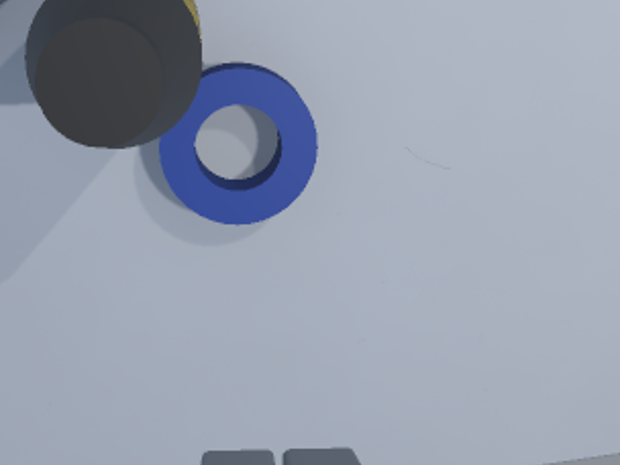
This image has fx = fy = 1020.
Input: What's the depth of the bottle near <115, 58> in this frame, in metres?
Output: Approximately 0.23 metres
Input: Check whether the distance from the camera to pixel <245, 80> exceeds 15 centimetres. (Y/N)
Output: Y
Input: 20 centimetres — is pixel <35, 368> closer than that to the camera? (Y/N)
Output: N
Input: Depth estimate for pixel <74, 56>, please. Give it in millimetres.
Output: Approximately 233 millimetres
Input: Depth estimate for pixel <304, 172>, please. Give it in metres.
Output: Approximately 0.38 metres
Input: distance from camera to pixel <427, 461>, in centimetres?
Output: Approximately 44 centimetres
